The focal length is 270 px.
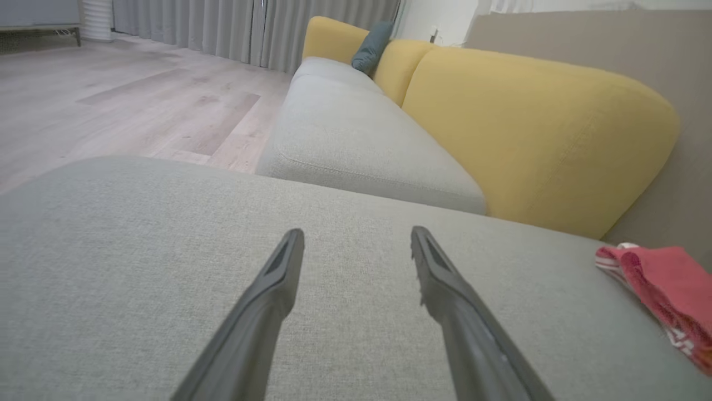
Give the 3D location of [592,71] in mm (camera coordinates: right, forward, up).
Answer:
(538, 593, 323)

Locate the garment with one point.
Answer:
(661, 283)

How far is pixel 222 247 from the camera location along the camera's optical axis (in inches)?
9.79

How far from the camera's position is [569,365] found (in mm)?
235

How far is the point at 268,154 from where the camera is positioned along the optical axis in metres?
0.60

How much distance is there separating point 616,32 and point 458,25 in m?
1.18

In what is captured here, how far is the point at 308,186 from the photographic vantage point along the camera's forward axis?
411 mm

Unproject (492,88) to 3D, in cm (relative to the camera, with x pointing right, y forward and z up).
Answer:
(41.7, 82.4, 38.2)

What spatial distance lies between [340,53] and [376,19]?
115.9 centimetres

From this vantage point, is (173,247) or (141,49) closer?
(173,247)

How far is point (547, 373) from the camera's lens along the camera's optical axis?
0.732 ft

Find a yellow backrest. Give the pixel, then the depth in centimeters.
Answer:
(534, 127), 64.4 centimeters

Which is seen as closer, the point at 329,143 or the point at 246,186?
the point at 246,186

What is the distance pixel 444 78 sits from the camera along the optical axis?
1128 mm

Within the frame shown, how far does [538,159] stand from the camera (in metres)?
0.62

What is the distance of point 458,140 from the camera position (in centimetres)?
93.8

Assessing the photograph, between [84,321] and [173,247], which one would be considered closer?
[84,321]

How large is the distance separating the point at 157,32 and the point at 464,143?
3.80 meters

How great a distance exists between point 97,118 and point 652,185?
1986 millimetres
